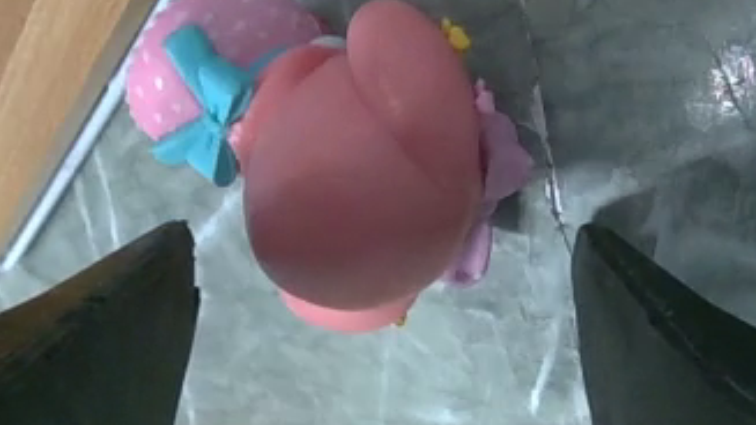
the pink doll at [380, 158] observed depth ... 127 millimeters
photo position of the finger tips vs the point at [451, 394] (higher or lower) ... higher
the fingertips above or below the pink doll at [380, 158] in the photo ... below
